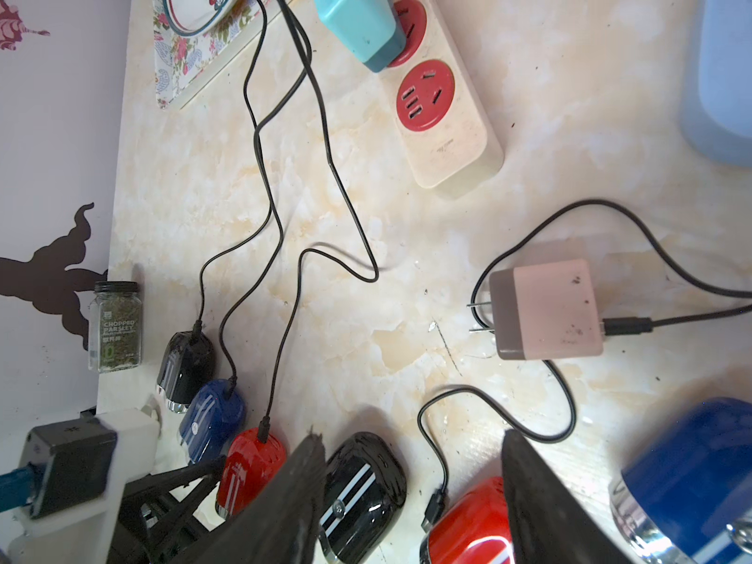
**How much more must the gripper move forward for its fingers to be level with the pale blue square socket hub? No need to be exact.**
13cm

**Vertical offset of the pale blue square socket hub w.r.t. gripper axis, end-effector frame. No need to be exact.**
Up by 12cm

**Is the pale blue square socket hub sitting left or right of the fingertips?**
Left

